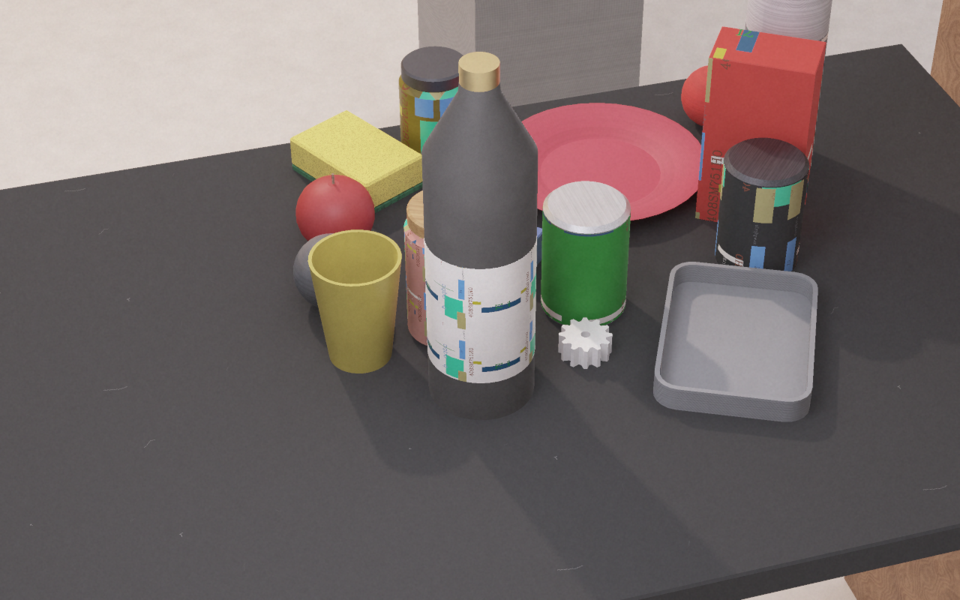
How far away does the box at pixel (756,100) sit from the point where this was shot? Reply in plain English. 1.61 m.
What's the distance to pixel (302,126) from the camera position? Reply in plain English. Pixel (302,126) sits about 3.40 m away.
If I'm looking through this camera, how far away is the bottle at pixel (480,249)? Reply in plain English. Around 1.39 m.
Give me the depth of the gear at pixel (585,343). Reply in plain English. It's 1.54 m away.
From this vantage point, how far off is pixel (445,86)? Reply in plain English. Close to 1.71 m.
